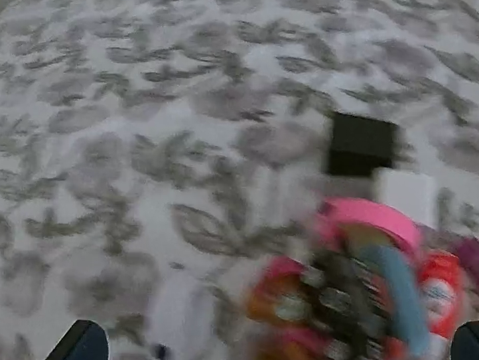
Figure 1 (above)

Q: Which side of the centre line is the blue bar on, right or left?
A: right
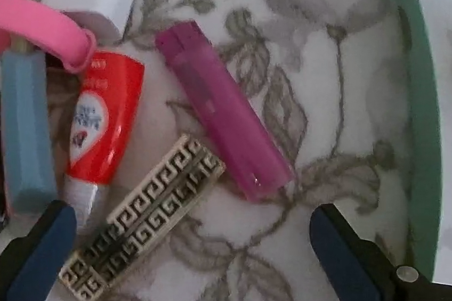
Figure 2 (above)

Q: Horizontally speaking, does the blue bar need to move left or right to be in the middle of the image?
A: right
